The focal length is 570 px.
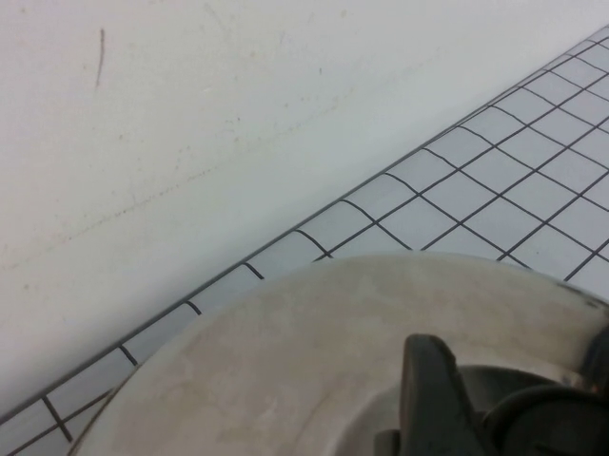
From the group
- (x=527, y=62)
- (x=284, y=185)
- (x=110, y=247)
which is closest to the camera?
(x=110, y=247)

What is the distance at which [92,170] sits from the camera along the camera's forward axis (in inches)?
11.05

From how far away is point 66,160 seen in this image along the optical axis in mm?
268

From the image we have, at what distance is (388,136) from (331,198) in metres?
0.065

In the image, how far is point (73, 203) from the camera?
0.284 m

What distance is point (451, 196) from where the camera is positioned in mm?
474

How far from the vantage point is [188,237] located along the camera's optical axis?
352 mm

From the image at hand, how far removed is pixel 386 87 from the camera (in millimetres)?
403

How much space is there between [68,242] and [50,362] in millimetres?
80

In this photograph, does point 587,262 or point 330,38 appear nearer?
point 330,38

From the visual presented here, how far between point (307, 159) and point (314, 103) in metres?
0.041

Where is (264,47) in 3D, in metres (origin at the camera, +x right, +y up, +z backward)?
(-0.020, 0.102, -0.311)

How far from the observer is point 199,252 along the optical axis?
0.365 metres

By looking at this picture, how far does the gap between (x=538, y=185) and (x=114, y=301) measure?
356 millimetres

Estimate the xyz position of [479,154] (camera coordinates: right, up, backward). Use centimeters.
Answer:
(15.7, 7.2, -50.8)

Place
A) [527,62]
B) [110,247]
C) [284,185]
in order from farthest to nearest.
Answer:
[527,62] > [284,185] > [110,247]

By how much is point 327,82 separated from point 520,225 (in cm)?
20.6

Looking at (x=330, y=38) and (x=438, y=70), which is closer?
(x=330, y=38)

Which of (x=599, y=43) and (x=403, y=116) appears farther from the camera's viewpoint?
(x=599, y=43)

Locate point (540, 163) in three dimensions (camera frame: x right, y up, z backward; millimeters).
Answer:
(211, 64, -510)

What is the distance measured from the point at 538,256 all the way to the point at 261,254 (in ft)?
0.685

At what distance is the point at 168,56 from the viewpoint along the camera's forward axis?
27.4 cm

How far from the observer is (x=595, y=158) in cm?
52.0
